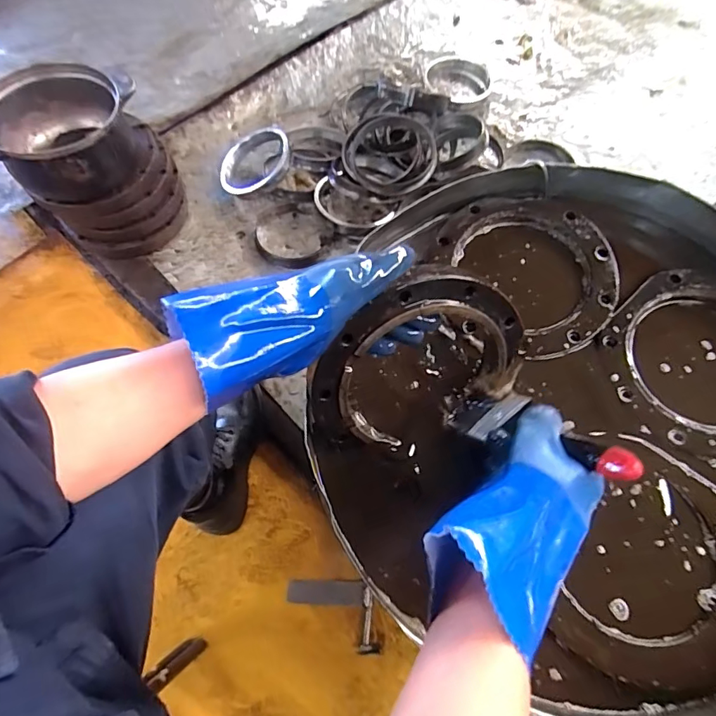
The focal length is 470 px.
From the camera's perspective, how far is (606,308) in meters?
0.554

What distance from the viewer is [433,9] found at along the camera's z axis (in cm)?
128.3

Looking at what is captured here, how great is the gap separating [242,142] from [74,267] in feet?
1.520

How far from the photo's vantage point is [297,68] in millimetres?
1184

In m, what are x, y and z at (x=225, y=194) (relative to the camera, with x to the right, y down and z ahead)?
(-0.296, -0.364, 1.055)

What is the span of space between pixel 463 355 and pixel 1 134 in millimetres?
960

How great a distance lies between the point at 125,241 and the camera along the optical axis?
959 millimetres

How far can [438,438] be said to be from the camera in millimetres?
503

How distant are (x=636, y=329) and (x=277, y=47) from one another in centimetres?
122.6

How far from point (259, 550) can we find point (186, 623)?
15.2 centimetres

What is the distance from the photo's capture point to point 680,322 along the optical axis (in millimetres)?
550

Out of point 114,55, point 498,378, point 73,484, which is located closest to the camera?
point 73,484

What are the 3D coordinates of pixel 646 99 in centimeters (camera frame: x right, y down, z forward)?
(70.7, -63.3, 116.0)

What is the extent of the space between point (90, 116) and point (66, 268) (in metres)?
0.315

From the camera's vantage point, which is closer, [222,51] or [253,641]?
[253,641]

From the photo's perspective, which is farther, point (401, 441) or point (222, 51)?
point (222, 51)

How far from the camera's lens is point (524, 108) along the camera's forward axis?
115.4 cm

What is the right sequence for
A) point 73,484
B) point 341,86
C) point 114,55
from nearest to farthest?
1. point 73,484
2. point 341,86
3. point 114,55

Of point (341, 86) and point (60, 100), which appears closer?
point (60, 100)

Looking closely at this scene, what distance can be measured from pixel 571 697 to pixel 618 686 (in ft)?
0.140

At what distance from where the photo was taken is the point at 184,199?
1010 millimetres

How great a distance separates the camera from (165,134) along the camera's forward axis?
1.121m

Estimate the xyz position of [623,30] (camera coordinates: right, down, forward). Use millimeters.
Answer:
(701, -863, 1249)
